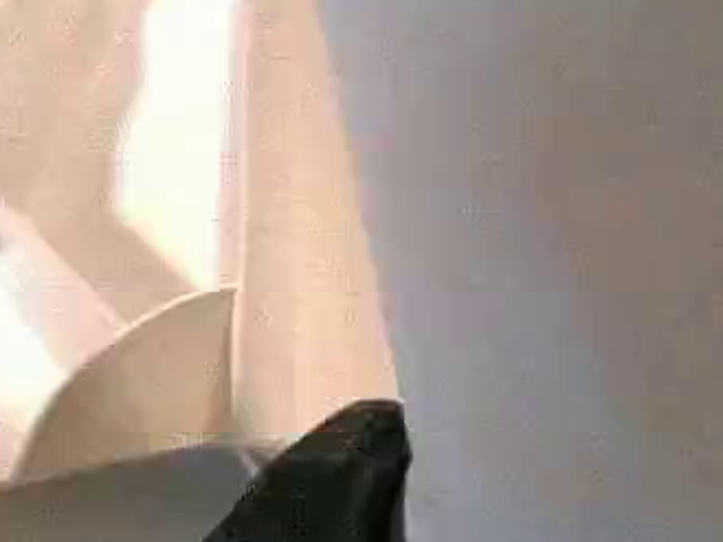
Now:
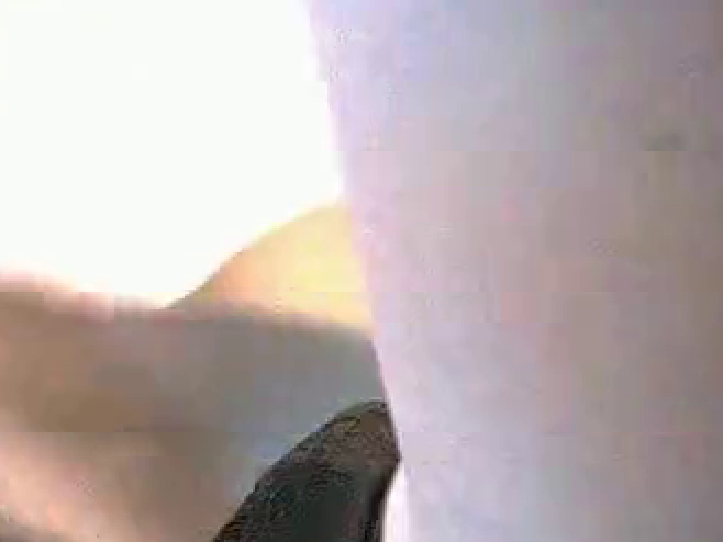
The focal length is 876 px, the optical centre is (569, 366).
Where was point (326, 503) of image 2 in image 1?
on the gripper
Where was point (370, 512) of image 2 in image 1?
on the gripper
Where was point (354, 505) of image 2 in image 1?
on the gripper
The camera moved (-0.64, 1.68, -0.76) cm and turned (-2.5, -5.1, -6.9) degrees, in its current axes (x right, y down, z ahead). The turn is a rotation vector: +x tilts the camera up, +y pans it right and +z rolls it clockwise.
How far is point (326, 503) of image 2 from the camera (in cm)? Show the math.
Match in image 1: it moves with the camera, so can't triangulate
Estimated depth ≈ 8.1 cm
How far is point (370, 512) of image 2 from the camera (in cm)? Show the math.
Match in image 1: it moves with the camera, so can't triangulate
Estimated depth ≈ 8.3 cm
